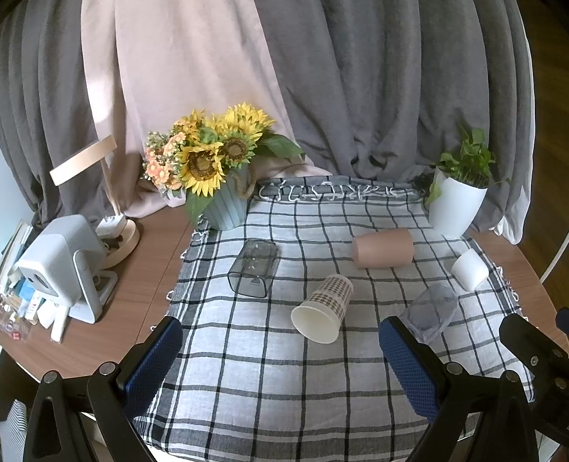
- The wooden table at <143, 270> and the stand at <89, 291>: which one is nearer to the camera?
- The stand.
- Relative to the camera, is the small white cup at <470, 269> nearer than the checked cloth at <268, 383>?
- No.
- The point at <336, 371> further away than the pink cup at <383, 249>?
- No.
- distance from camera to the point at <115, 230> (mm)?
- 522 mm.
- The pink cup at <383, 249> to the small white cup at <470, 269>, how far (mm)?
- 189 mm.
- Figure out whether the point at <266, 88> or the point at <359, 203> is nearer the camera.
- The point at <266, 88>.
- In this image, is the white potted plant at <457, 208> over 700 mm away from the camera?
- No.
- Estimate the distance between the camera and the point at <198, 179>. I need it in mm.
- 401 mm.
